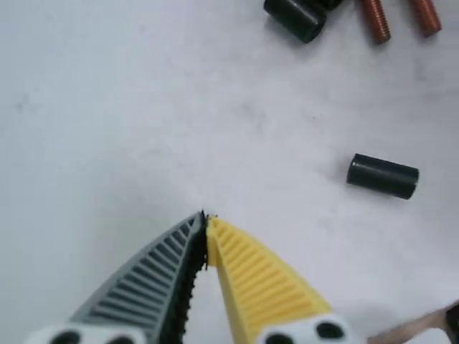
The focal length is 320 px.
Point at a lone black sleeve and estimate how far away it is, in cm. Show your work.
Pixel: (382, 175)
Endpoints: (378, 191), (387, 160)
Apparent size = √((387 − 378)² + (191 − 160)²) = 32 px
Physical size ≈ 1.7 cm
Depth = focal length × physical size ÷ apparent size = 320 × 1.7 ÷ 32 = 17.0 cm
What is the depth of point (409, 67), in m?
0.177
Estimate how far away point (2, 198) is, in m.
0.295
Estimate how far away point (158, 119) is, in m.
0.232
